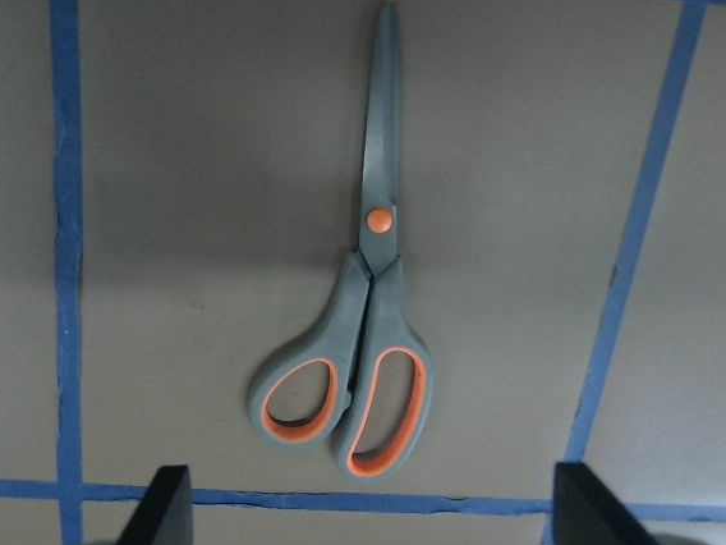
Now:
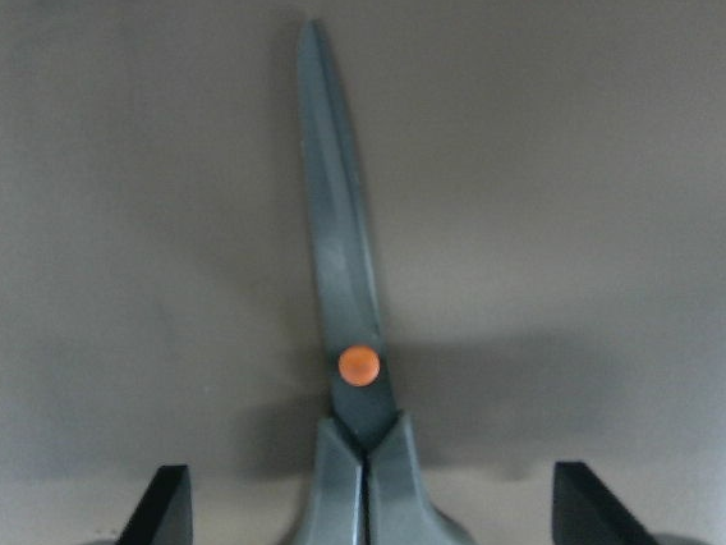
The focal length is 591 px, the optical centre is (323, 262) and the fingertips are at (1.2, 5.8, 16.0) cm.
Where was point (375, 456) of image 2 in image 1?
[378, 280]
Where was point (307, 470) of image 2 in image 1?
[334, 282]
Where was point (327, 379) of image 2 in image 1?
[358, 225]
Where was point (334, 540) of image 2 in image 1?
[344, 328]
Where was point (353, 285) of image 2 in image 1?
[384, 171]
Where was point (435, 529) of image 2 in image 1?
[405, 330]
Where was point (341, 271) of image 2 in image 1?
[380, 160]
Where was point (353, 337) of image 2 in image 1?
[379, 201]
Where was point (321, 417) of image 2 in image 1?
[349, 249]
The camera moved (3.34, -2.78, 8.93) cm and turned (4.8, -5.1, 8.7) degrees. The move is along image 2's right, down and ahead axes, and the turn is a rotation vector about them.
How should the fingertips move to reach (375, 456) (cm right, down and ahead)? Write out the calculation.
Same point in image 1: (378, 280)
Lens distortion: small
Corrected for the turn = (378, 280) rotated by (-4.8, 5.1, -8.7) degrees = (438, 317)
Disparity in y = 317 - 456 = -139 px
Pixels from centre = 317 - 262 = 55 px
Depth = (focal length · move down - pixels from centre · move ahead) / disparity = (591 · (-2.78) - 55 · 8.93) / (-139) = (-1642.98 - 491.15) / (-139) = -2134.13 / (-139) = 15.4 cm
Right of the camera = (x - centre x) · depth / focal length = (375 - 323) · 15.4 / 591 = 1.4 cm
Down from the camera = (y - centre y) · depth / focal length = (456 - 262) · 15.4 / 591 = 5.1 cm
From the fingertips = (right, down, depth) - fingertips = (1.4, 5.1, 15.4) - (1.2, 5.8, 16.0) = (0.2, -0.7, -0.6) cm
Between the fingers? yes
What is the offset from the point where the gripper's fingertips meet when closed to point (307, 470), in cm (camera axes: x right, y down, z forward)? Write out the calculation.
Same point in image 1: (334, 282)
Lens distortion: small
Corrected for the turn = (334, 282) rotated by (-4.8, 5.1, -8.7) degrees = (394, 326)
Disparity in y = 326 - 470 = -144 px
Pixels from centre = 326 - 262 = 64 px
Depth = (focal length · move down - pixels from centre · move ahead) / disparity = (591 · (-2.78) - 64 · 8.93) / (-144) = (-1642.98 - 571.52) / (-144) = -2214.5 / (-144) = 15.4 cm
Right of the camera = (x - centre x) · depth / focal length = (307 - 323) · 15.4 / 591 = -0.4 cm
Down from the camera = (y - centre y) · depth / focal length = (470 - 262) · 15.4 / 591 = 5.4 cm
From the fingertips = (right, down, depth) - fingertips = (-0.4, 5.4, 15.4) - (1.2, 5.8, 16.0) = (-1.6, -0.4, -0.6) cm
Between the fingers? yes
